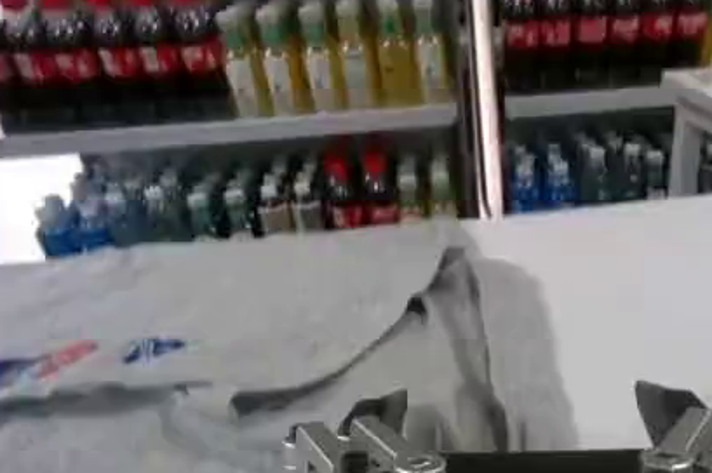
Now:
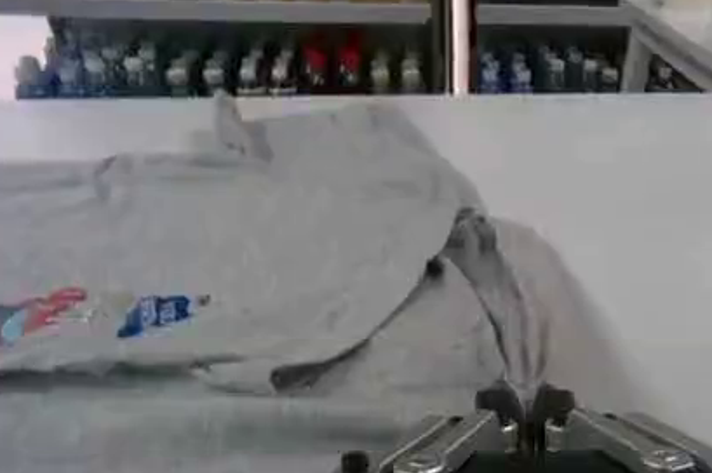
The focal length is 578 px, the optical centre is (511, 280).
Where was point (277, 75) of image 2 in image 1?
[299, 190]
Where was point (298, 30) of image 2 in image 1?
[320, 143]
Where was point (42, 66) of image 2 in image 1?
[66, 203]
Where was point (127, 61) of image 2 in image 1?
[148, 190]
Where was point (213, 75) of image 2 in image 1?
[234, 196]
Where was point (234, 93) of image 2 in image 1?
[255, 212]
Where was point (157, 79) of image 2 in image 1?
[178, 204]
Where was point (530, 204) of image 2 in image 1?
[611, 398]
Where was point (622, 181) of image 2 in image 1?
out of view
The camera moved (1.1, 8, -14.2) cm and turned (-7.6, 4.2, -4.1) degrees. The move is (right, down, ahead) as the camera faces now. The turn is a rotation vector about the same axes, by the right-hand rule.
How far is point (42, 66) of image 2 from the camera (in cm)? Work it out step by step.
Match in image 1: (66, 203)
Lens distortion: too large to triangulate
Depth ≈ 125.6 cm
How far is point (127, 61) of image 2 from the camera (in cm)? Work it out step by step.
Match in image 1: (148, 190)
Lens distortion: small
With the camera's turn undone = (148, 190) rotated by (7.6, -4.2, 4.1) degrees = (83, 72)
Shift in x = 83 − 127 = -44 px
Pixels from centre = 83 − 511 = -428 px
Depth = (focal length × move right − pixels from centre × move ahead) ÷ shift = (578 × 1.1 − (-428) × (-14.2)) ÷ (-44) = (635.8 − 6077.6) ÷ (-44) = -5441.8 ÷ (-44) = 123.7 cm
